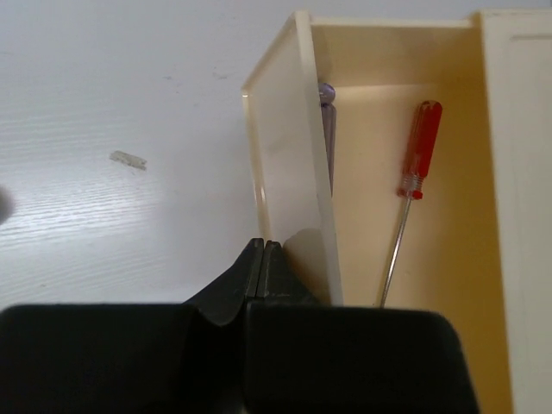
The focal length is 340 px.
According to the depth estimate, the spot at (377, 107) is 208 millimeters from the camera.
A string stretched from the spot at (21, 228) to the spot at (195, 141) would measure 161 millimeters.
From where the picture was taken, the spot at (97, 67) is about 285 millimeters away.
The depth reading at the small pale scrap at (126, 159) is 297 millimeters.
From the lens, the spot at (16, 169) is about 272 millimeters away.
